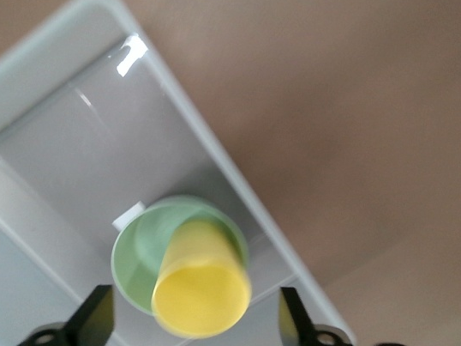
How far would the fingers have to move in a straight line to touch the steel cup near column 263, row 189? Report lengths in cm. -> I don't see a steel cup.
